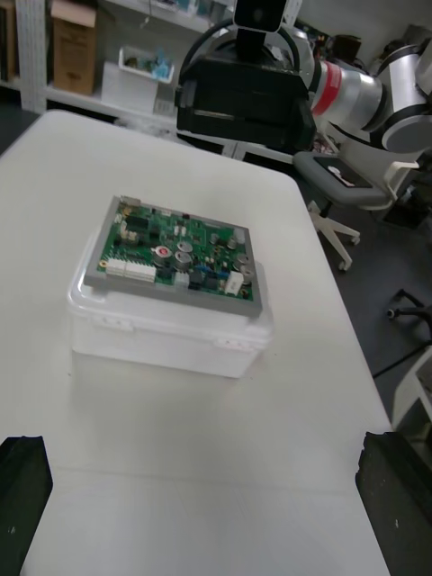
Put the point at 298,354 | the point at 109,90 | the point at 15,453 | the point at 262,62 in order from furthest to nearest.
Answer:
1. the point at 109,90
2. the point at 298,354
3. the point at 262,62
4. the point at 15,453

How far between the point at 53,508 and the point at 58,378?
14.2 centimetres

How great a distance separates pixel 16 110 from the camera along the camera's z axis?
219.4cm

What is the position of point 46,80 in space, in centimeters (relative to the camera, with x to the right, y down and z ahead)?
(-105.2, -130.4, 220.6)

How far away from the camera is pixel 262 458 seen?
17.12 inches

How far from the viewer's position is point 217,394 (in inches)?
18.98

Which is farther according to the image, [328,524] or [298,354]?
[298,354]

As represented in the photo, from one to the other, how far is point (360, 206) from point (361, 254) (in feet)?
1.461

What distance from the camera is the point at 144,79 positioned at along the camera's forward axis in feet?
7.508

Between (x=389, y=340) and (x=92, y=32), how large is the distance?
7.910 feet

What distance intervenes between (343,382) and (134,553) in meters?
0.384

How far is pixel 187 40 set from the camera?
2298 millimetres

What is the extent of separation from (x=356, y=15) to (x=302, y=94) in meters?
2.758

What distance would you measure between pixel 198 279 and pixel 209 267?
3.6 centimetres

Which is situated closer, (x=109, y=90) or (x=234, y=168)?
(x=234, y=168)

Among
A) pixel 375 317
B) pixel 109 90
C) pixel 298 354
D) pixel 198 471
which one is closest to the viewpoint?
pixel 198 471

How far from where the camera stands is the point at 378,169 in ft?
6.303

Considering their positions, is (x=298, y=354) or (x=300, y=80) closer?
(x=300, y=80)

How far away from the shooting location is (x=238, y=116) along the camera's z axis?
34.0cm

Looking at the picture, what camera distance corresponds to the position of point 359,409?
1.762 feet

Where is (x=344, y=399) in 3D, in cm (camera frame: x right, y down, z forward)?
(20.3, 17.4, 54.4)

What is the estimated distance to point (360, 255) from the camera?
7.425 feet

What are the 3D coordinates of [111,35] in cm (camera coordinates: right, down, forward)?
(-65.8, -162.7, 225.8)
